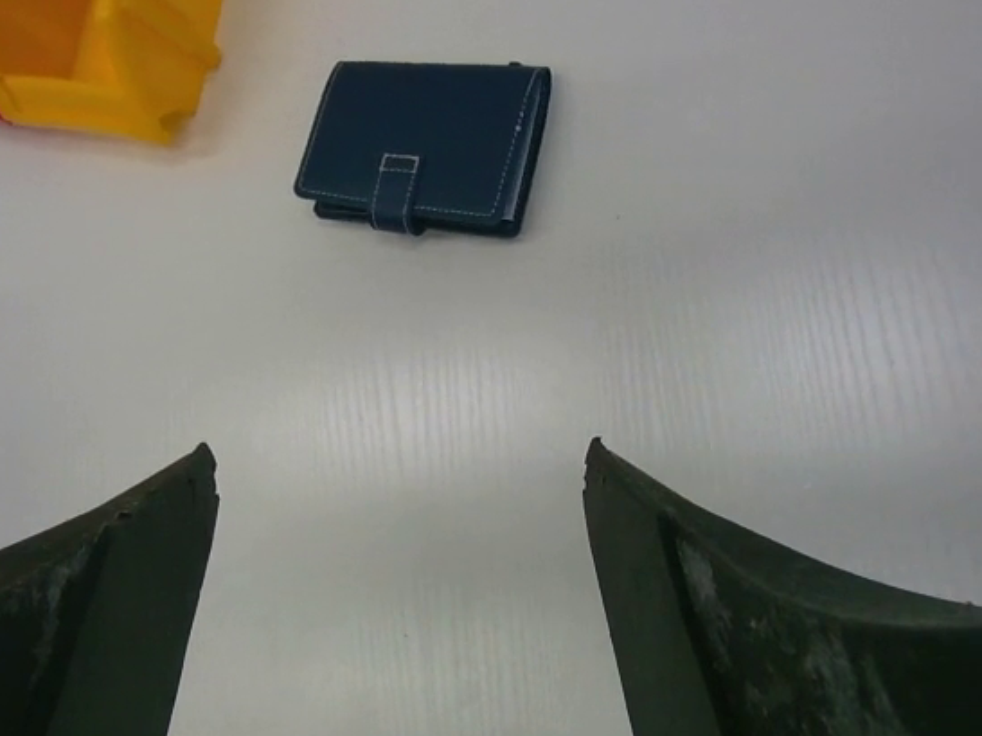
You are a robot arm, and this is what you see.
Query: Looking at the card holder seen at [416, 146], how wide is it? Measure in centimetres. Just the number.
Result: 7.6
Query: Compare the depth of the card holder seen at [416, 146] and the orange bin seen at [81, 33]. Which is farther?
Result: orange bin
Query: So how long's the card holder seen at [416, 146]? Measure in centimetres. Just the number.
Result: 10.8
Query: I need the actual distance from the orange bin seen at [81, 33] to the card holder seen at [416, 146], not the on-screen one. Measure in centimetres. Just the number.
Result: 25.4
